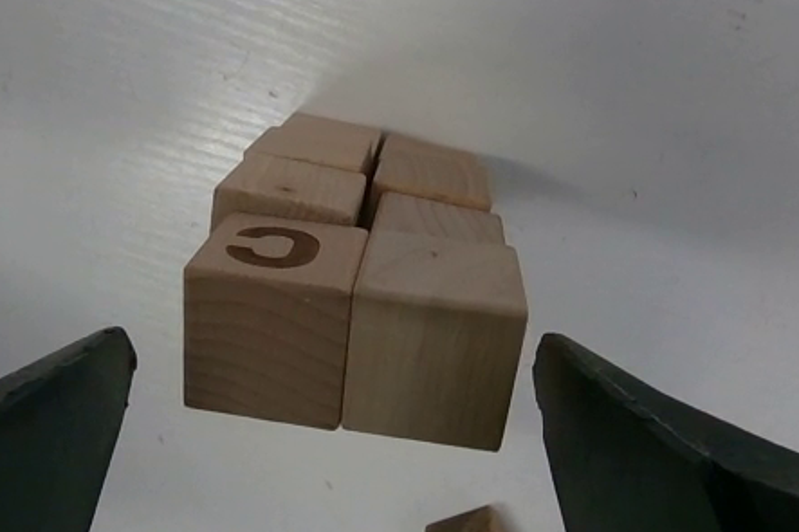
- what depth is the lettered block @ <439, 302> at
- Approximately 11.9 centimeters.
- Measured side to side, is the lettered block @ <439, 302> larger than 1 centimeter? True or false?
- True
